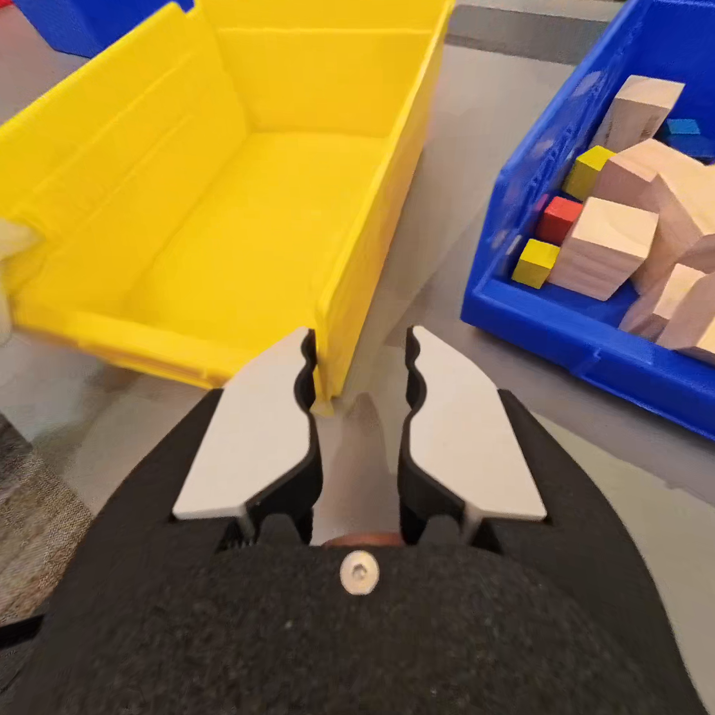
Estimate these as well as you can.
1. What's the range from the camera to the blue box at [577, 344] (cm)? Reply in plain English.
The blue box at [577, 344] appears at a camera distance of 14.3cm.
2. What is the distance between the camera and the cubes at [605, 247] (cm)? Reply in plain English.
The distance between the lens and the cubes at [605, 247] is 17.4cm.
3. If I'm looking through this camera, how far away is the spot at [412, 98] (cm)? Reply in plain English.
In this image, the depth of the spot at [412, 98] is roughly 16.0cm.
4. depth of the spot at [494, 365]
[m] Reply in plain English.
From the viewpoint of this photo, the spot at [494, 365] is 0.191m away.
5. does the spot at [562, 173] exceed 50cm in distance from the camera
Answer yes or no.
no
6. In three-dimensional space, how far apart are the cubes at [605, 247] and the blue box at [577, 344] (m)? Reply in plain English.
The distance of the cubes at [605, 247] from the blue box at [577, 344] is about 0.075m.
